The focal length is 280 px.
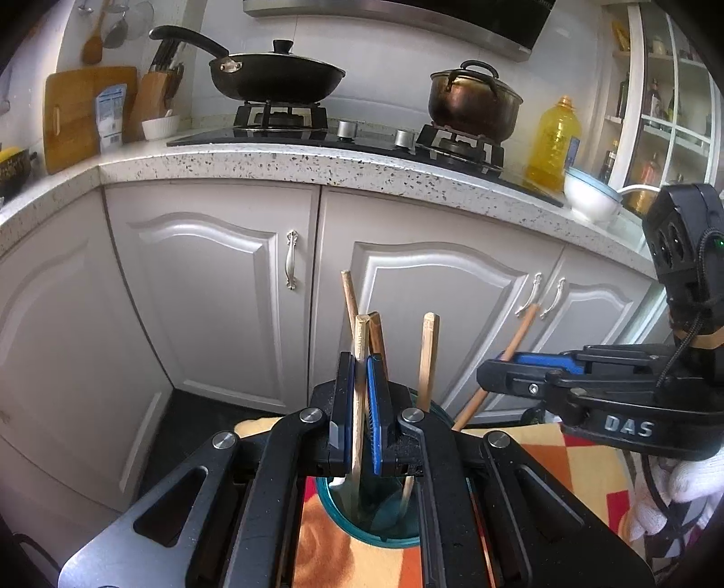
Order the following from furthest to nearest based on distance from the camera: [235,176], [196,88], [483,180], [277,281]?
[196,88], [277,281], [483,180], [235,176]

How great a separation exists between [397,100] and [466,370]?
0.817 metres

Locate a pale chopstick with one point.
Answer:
[360,407]

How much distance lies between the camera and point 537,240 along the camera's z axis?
40.2 centimetres

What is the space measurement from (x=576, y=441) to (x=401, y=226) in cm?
45.3

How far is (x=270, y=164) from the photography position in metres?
0.325

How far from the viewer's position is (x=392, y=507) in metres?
0.161

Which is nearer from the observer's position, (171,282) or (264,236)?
(264,236)

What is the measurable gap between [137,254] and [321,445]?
1.887 ft

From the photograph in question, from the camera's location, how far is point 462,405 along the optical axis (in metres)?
0.716

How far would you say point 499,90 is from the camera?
402 mm

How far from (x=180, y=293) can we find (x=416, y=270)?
0.461 m

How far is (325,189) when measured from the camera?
0.370 metres

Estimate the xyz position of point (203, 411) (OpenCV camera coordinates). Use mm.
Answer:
(-484, 361, 723)

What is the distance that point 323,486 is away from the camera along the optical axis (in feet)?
0.486

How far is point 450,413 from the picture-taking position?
2.424 feet

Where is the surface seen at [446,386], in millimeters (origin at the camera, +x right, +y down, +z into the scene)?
(223, 227, 651)

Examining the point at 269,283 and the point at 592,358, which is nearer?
the point at 592,358
